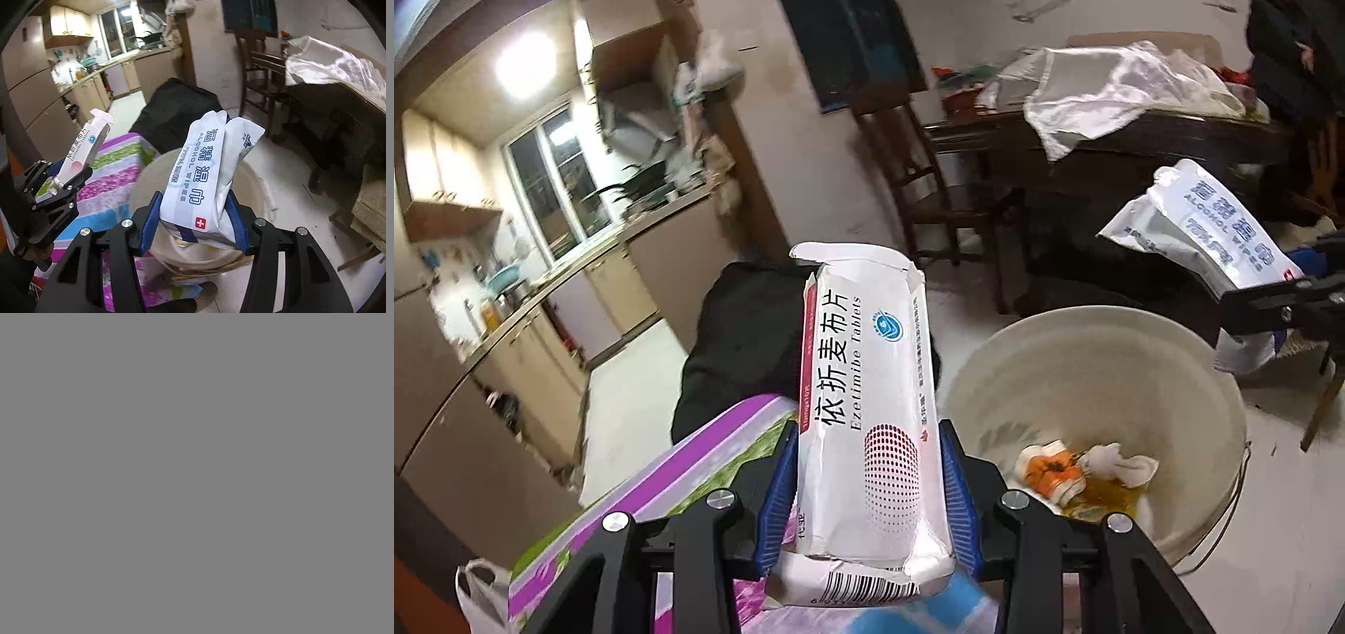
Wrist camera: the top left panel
1. How long would a straight line from the small red cross square at (x=200, y=223) to the surface at (x=157, y=131) be?
109.3 centimeters
2. The small red cross square at (x=200, y=223) is how far from the camera?
9.1 centimeters
3. i need the depth for the surface at (x=157, y=131)
111.1 centimeters
